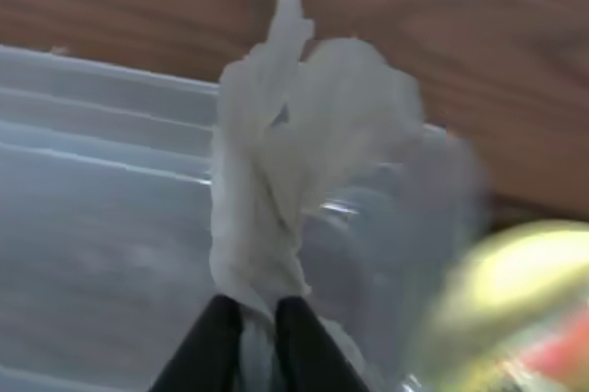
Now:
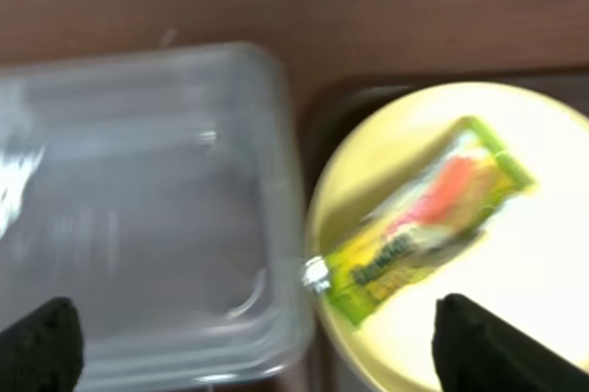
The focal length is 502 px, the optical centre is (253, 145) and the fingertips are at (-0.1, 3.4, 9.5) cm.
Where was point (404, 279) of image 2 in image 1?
out of view
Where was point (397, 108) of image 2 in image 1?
[543, 238]
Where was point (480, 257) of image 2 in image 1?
out of view
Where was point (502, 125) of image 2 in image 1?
out of view
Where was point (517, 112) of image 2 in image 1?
out of view
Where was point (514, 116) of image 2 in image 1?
out of view
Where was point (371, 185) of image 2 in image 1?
[494, 315]
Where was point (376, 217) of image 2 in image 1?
[495, 352]
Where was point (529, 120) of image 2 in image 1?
out of view
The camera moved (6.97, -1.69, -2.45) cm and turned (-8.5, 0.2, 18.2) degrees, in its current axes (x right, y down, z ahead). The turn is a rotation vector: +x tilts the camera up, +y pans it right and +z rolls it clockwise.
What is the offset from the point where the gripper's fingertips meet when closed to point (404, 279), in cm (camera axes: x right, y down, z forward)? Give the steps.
Match in image 1: out of view, so can't triangulate
Depth by eye: about 26.8 cm
Right of the camera = (x - centre x) * depth / focal length = (404 - 253) * 26.8 / 502 = 8.1 cm
Down from the camera = (y - centre y) * depth / focal length = (279 - 145) * 26.8 / 502 = 7.2 cm
Offset = (right, down, depth) - fingertips = (8.1, 7.2, 26.8) - (-0.1, 3.4, 9.5) = (8.2, 3.8, 17.3) cm
Would closing now pinch that exact spot? no
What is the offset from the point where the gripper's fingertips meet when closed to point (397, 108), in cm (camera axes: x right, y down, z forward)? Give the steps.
Match in image 1: (543, 238)
Lens distortion: small
With the camera's turn undone = (543, 238) rotated by (8.5, -0.2, -18.2) degrees = (543, 70)
Shift in x = 543 - 397 = 146 px
Pixels from centre = 543 - 253 = 290 px
Depth = (focal length * move right - pixels from centre * move ahead) / shift = (502 * 6.97 - 290 * (-2.45)) / 146 = (3498.94 - (-710.5)) / 146 = 4209.44 / 146 = 28.8 cm
Right of the camera = (x - centre x) * depth / focal length = (397 - 253) * 28.8 / 502 = 8.3 cm
Down from the camera = (y - centre y) * depth / focal length = (108 - 145) * 28.8 / 502 = -2.1 cm
Offset = (right, down, depth) - fingertips = (8.3, -2.1, 28.8) - (-0.1, 3.4, 9.5) = (8.4, -5.5, 19.3) cm
Would closing now pinch that exact spot? no
